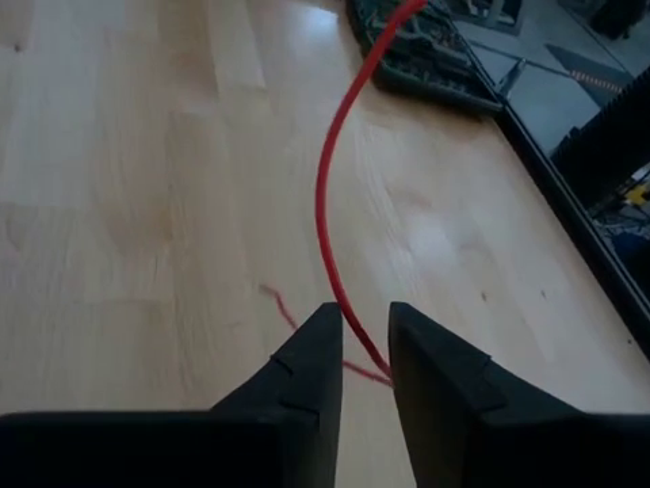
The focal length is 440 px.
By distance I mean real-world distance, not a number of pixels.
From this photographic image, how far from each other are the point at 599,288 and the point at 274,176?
32.2cm

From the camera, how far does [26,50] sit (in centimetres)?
28.9

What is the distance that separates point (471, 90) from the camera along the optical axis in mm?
523

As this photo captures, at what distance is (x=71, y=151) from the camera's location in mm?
258

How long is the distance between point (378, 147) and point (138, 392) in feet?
0.931

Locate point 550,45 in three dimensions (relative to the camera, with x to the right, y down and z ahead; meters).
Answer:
(1.944, -1.709, 3.767)

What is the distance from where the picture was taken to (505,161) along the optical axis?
0.482m

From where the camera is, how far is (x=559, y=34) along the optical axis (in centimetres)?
409.2

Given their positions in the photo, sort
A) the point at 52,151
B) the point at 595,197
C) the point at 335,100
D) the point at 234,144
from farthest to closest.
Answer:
the point at 595,197
the point at 335,100
the point at 234,144
the point at 52,151

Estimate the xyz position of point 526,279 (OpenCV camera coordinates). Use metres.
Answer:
(0.170, 0.030, 0.370)

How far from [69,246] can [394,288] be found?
0.647ft

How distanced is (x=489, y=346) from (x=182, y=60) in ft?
1.053

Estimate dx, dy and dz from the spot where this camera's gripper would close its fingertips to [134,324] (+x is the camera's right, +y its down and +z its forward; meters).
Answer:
(-0.103, 0.020, 0.105)

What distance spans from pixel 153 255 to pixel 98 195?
1.92 inches

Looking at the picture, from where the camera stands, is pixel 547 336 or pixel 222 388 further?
pixel 547 336

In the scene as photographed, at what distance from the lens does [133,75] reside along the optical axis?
31.8 centimetres

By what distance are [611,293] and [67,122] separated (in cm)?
46.4

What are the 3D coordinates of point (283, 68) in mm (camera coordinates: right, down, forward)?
(-38, -163, 407)

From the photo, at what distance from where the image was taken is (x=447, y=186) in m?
0.405

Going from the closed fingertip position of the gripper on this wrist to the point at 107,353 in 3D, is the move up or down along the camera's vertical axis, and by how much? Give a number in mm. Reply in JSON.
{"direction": "down", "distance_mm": 31}

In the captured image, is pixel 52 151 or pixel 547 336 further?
pixel 547 336

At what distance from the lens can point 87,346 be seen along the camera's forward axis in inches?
7.84

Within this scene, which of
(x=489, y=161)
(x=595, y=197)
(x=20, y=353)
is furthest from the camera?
(x=595, y=197)

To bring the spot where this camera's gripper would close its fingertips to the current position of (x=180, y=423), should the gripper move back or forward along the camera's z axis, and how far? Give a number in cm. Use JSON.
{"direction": "back", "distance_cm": 7.5}

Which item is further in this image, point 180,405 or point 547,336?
point 547,336

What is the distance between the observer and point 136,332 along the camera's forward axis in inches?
8.34

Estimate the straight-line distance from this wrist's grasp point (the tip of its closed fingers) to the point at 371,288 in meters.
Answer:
0.185
